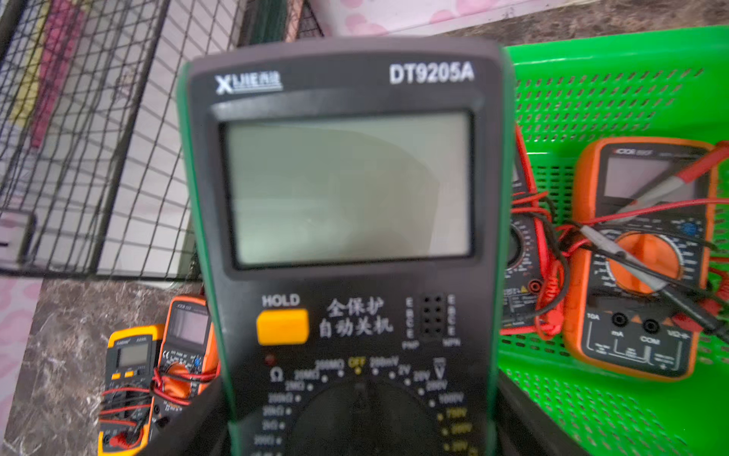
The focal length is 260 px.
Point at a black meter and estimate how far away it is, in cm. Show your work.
Pixel: (347, 143)
Edge pixels: (198, 248), (505, 246)
Size in pixels = sqrt((505 - 198)^2 + (248 - 246)^2) = 307 px
Physical size: about 8.1 cm
Distance from the camera = focal length * physical size / size in pixels = 260 * 8.1 / 307 = 6.9 cm
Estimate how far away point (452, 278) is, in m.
0.07
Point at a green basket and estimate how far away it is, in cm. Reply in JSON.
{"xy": [644, 84], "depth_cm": 18.6}
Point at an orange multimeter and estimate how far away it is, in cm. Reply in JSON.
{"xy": [621, 333], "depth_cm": 19.4}
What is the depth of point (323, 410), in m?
0.07
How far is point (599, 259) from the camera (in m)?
0.20
